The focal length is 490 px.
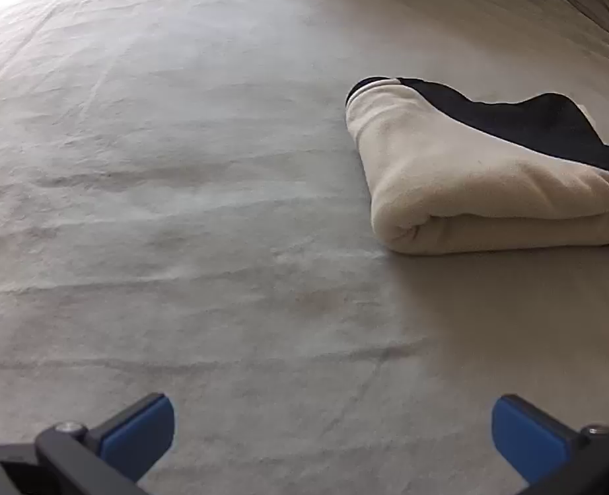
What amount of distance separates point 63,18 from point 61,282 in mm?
603

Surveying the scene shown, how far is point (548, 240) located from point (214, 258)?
223mm

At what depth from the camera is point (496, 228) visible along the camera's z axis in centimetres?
30.1

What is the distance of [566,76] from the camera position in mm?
499

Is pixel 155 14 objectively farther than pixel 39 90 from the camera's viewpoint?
Yes

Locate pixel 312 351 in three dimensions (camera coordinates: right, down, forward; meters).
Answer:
(0.004, 0.057, 0.267)

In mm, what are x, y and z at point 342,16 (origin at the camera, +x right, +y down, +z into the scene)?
(47, -310, 612)

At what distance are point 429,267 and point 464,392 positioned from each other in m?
0.089

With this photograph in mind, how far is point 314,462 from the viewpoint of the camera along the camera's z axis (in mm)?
221

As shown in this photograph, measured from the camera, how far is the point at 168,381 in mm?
254

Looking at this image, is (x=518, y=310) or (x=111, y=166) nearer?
(x=518, y=310)

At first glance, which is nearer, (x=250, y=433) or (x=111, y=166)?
(x=250, y=433)

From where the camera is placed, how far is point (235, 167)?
1.246 ft

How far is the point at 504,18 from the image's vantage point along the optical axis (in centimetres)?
63.0

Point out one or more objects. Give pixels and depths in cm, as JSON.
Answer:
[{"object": "folded garment", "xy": [495, 186], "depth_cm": 28.0}, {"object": "wide bed", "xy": [86, 159], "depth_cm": 39.7}]

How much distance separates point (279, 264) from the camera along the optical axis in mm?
310

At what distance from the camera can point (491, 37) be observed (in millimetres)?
573

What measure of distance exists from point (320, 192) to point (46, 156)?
0.258 metres
